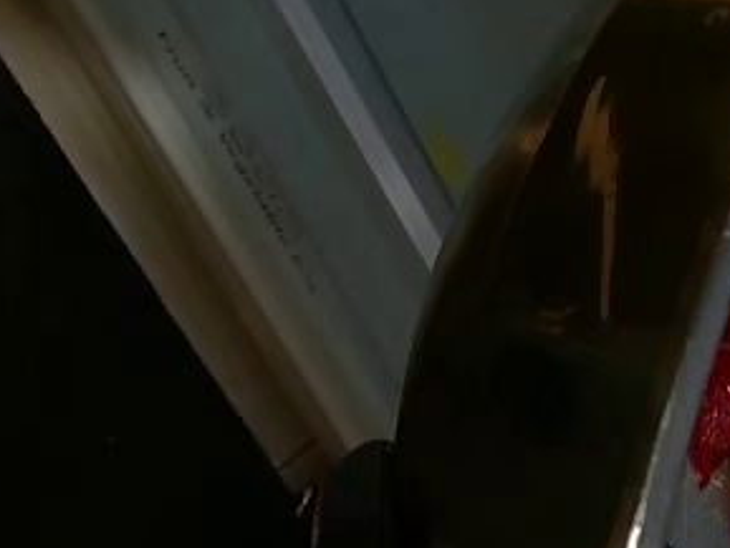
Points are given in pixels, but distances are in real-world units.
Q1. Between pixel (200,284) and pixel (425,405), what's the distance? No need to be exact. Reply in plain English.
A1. A straight line from pixel (200,284) to pixel (425,405) would be 633 mm long.

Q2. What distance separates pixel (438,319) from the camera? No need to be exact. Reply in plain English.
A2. The depth of pixel (438,319) is 83 mm.

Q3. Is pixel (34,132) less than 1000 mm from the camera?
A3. Yep.

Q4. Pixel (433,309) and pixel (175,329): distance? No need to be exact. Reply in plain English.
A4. The straight-line distance between pixel (433,309) and pixel (175,329) is 651 mm.

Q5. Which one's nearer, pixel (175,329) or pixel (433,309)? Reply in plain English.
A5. In this photo, of pixel (175,329) and pixel (433,309), the one closer to the camera is pixel (433,309).

